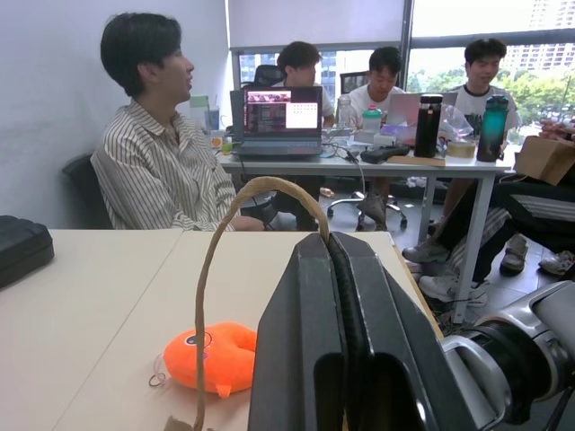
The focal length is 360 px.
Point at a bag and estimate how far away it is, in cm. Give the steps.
Position in the image: (544, 159)
Endpoints: (539, 179), (552, 140)
Size in the image = sqrt((552 - 539)^2 + (179 - 140)^2) = 41 px
Real size ≈ 12.5 cm
Distance from the camera = focal length * real size / size in the image = 360 * 12.5 / 41 = 109.8 cm
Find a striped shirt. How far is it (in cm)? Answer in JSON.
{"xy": [160, 183], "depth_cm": 88.4}
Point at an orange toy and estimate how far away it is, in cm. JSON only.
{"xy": [230, 343], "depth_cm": 36.5}
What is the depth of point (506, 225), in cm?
127.2
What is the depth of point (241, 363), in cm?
34.3
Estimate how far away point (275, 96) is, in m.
1.275
